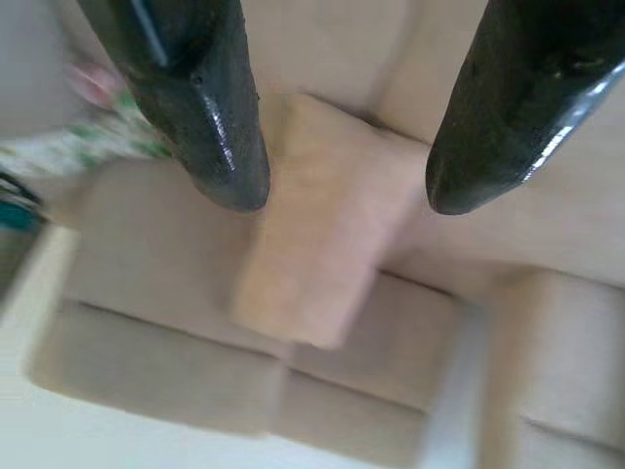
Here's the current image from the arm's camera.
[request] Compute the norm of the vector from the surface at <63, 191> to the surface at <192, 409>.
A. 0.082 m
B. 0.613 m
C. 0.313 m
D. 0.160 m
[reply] B
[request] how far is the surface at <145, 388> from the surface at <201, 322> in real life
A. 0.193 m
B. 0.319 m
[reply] A
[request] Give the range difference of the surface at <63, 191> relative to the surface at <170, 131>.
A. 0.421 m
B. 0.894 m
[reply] B
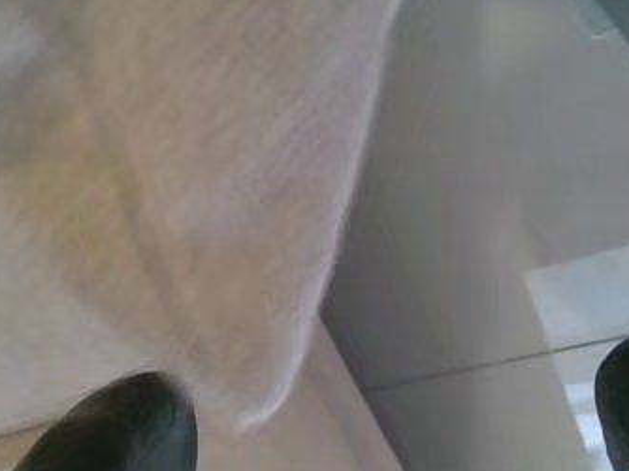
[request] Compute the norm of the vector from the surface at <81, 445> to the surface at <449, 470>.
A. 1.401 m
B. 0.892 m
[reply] B
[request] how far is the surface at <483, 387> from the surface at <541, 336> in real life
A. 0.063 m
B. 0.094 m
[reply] B
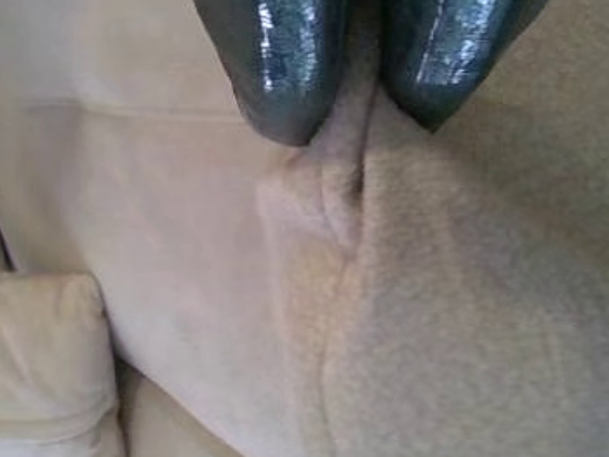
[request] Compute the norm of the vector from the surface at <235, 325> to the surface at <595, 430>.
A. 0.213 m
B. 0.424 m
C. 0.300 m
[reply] B
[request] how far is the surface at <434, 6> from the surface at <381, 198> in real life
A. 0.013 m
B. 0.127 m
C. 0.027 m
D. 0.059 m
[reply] C
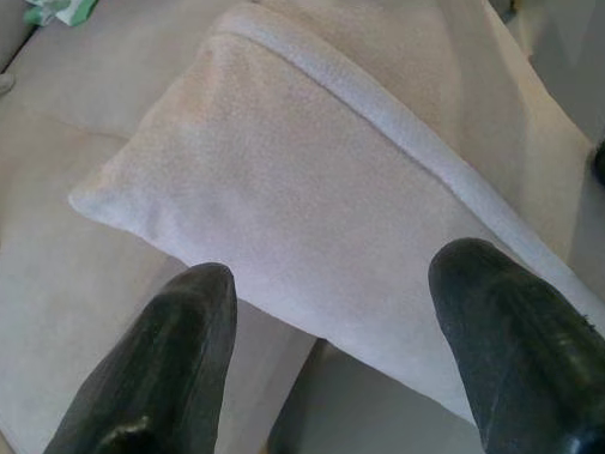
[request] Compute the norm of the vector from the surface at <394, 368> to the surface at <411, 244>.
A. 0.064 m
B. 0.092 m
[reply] B
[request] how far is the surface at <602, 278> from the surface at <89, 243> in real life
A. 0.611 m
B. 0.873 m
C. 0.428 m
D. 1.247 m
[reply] C
